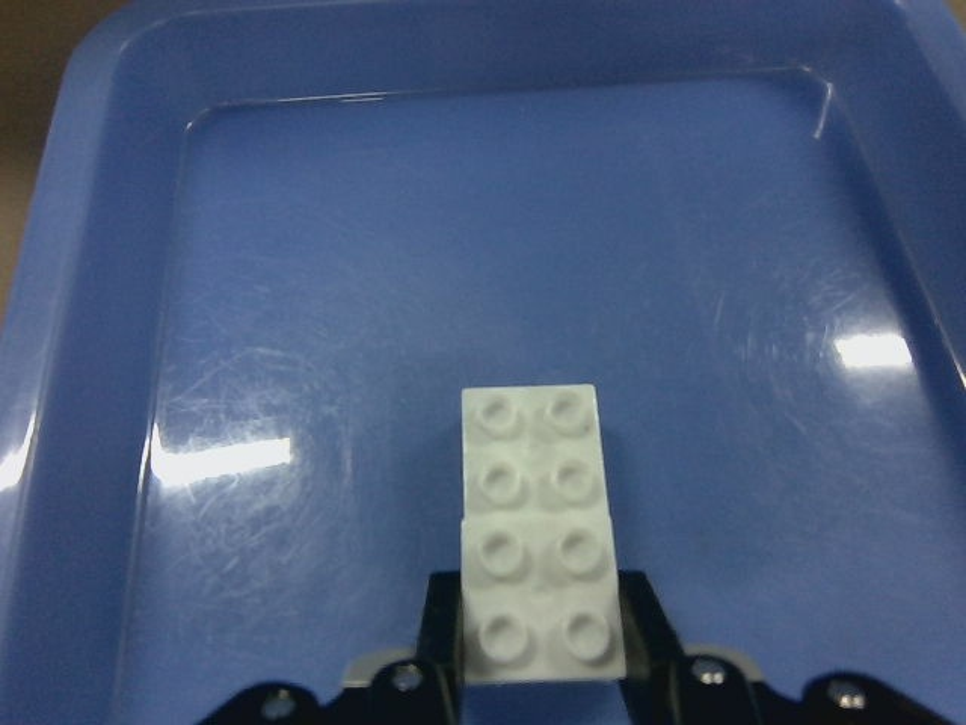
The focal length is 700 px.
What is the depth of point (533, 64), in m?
0.233
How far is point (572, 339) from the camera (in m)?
0.194
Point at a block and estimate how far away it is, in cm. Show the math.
Pixel: (541, 612)
Edges: (534, 387), (545, 680)
Apparent span = sqrt((545 - 534)^2 + (680 - 387)^2) = 293 px
Real span ≈ 6.2 cm
Depth = focal length * real span / apparent span = 700 * 6.2 / 293 = 14.8 cm
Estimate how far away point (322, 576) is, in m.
0.165
